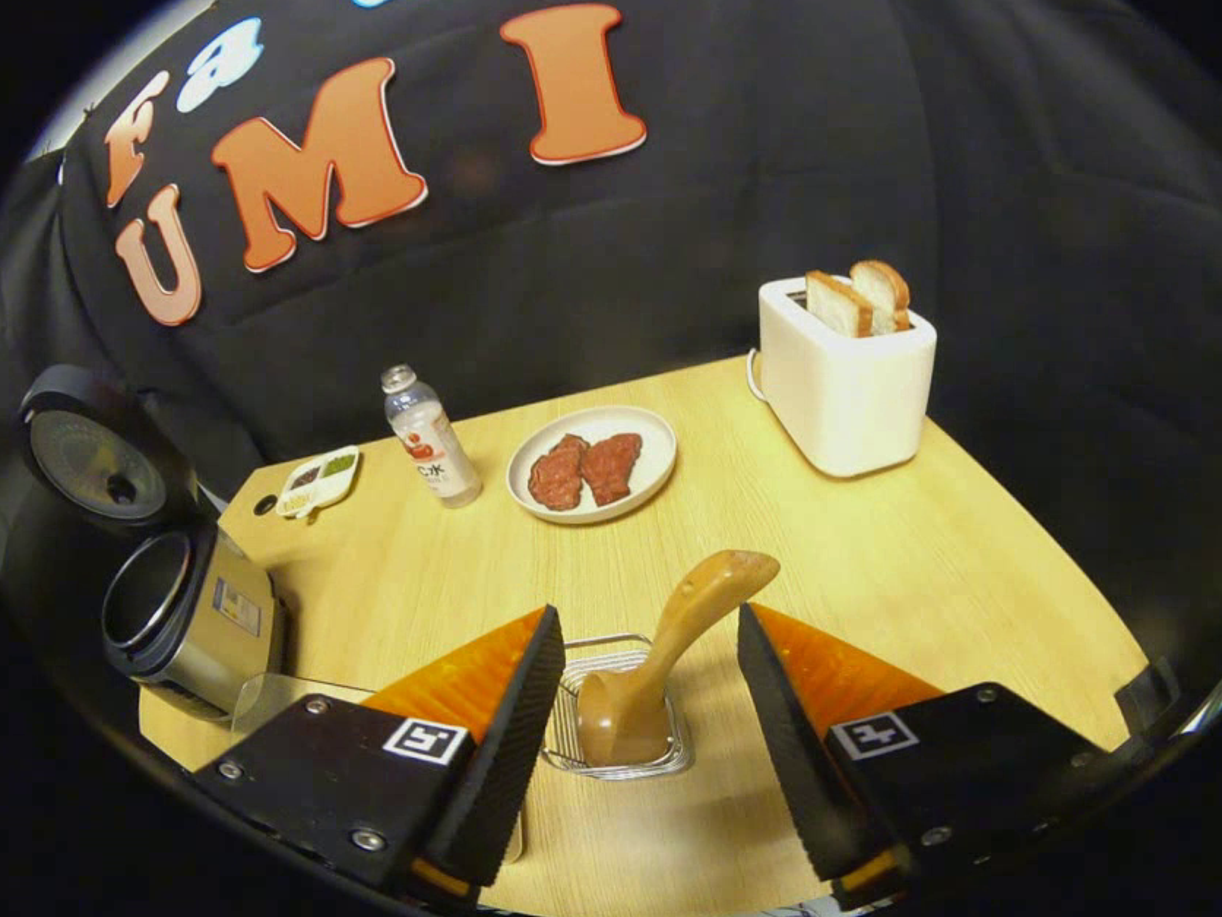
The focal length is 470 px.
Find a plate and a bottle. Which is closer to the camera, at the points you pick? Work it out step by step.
Plate: at (591, 423), depth ≈ 56.5 cm
Bottle: at (415, 413), depth ≈ 43.9 cm
Comparison: 43.9 < 56.5
Closer: bottle
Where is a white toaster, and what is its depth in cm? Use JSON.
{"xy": [845, 386], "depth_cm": 34.6}
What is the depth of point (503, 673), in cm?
9.8
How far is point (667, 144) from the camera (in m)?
0.51
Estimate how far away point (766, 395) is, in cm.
52.7
